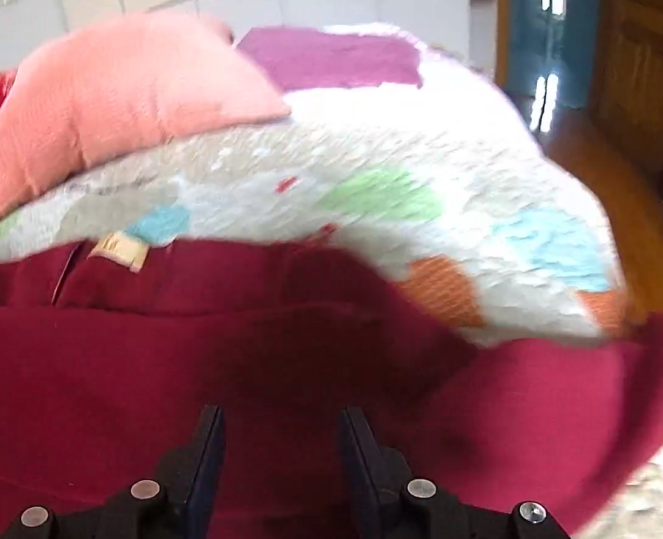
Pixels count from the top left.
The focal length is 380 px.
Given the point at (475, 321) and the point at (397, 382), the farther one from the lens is the point at (475, 321).
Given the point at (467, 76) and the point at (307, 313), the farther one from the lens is the point at (467, 76).
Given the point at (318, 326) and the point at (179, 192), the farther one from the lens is the point at (179, 192).
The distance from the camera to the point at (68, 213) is 12.1 inches.
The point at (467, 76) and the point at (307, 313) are 23.7 inches apart.
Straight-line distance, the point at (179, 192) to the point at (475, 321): 10.1 inches.
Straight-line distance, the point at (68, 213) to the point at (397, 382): 13.5 inches.
